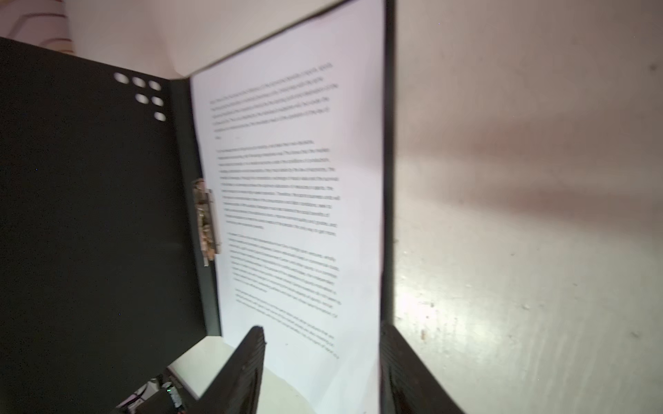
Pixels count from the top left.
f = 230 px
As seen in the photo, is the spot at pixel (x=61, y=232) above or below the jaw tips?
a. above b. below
a
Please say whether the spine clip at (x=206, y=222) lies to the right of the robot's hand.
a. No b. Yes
a
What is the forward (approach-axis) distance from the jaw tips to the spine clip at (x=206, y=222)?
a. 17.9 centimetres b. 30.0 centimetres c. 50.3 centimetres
a
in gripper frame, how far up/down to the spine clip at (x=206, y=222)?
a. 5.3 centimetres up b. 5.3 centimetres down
b
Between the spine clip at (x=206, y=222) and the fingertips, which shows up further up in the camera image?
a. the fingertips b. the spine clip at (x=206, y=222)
b
